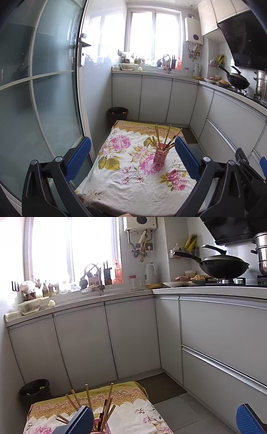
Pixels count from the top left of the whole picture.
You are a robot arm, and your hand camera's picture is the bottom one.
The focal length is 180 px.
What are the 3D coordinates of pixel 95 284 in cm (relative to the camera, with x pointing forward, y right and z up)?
(176.4, -39.6, 42.7)

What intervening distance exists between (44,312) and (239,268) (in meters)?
1.319

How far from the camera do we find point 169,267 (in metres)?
1.665

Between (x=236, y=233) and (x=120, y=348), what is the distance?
1260 mm

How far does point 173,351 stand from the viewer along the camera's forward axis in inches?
49.51

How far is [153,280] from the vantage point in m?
1.834

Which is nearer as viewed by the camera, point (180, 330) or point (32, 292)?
point (180, 330)

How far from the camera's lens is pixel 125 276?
6.154 ft

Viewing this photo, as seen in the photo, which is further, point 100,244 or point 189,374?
point 100,244

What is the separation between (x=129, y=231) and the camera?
5.751ft

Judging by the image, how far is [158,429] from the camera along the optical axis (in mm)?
547

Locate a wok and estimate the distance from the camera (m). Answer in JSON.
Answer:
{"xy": [222, 265], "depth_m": 0.899}

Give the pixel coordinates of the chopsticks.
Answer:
(108, 402)

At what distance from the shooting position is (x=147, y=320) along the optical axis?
1448 millimetres

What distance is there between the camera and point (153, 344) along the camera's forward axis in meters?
1.493

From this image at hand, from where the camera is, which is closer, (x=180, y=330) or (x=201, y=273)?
(x=180, y=330)

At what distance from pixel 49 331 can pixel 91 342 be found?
0.340m

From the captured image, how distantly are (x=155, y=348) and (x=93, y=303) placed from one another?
2.099 ft

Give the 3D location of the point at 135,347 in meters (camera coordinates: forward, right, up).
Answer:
(1.454, 0.015, -0.181)
